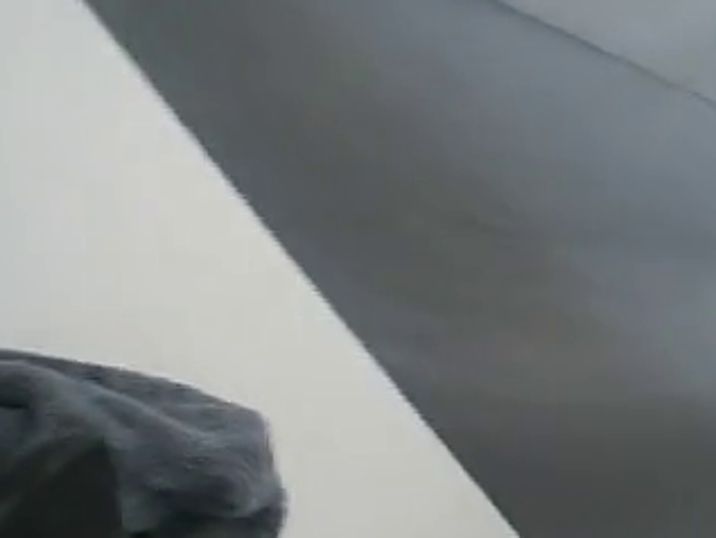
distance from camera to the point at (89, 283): 73 centimeters
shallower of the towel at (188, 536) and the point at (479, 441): the towel at (188, 536)
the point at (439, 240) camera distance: 132 centimeters
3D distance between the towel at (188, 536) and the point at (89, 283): 22 centimeters
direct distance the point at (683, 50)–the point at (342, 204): 47 centimeters
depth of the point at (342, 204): 137 centimeters
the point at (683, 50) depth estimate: 108 centimeters
